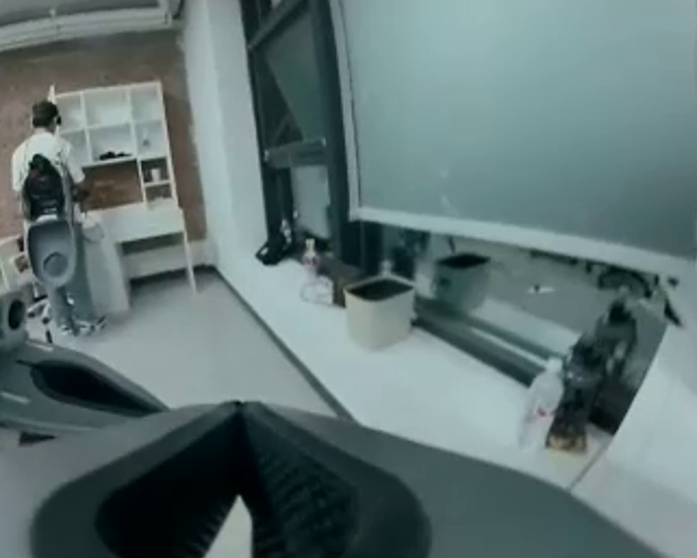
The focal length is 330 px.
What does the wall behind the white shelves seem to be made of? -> It seems to be made of brick.
Say which is nearer to the lens: pixel 415,352 or pixel 207,44. Answer in a sentence. -> The nearer one is pixel 415,352.
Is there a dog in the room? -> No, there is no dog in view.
From where this photo was taken, how far away is the distant person at 51,187? Round it. Answer in a sentence. -> That's 1.3m.
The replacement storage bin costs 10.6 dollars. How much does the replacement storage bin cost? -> 10.6 dollars
How far does the camera sit from pixel 270,129? Round it. Tell me briefly. -> 2.0m, roughly.
Tell which is farther away: pixel 335,298 or pixel 365,98. Answer in a sentence. -> The more distant is pixel 335,298.
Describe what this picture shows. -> A tilted view of a room shows a long white window ledge with a bin and other items on it, someone standing by white shelves in the background, and dark gripper parts in the foreground.
